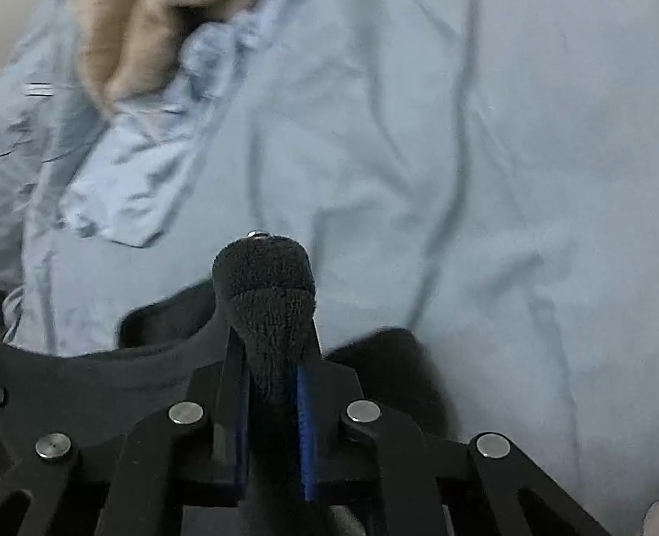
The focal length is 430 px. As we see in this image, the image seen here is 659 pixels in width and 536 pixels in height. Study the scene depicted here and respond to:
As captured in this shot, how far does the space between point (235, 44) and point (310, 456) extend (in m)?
0.347

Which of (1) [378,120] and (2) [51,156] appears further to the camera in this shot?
(2) [51,156]

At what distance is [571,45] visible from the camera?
0.170m

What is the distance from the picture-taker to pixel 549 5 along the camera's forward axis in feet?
0.580

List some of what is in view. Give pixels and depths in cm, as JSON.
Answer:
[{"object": "tan garment", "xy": [156, 0], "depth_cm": 32.8}]

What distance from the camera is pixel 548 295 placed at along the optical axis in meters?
0.173

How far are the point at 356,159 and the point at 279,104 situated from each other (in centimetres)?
8.4

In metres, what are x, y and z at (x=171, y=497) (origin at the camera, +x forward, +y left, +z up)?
(0.061, 0.025, -0.040)

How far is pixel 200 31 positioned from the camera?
0.347 meters

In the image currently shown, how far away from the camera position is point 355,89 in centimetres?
24.6

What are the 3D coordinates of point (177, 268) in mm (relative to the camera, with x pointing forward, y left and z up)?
(341, 127, -2)

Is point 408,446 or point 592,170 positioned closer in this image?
point 408,446

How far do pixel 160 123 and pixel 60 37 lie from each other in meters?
0.306

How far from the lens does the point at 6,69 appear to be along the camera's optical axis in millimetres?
594

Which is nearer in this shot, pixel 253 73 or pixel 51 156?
pixel 253 73

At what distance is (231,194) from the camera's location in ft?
1.002

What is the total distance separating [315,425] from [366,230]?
16.5 cm

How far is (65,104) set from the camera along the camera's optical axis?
1.628ft
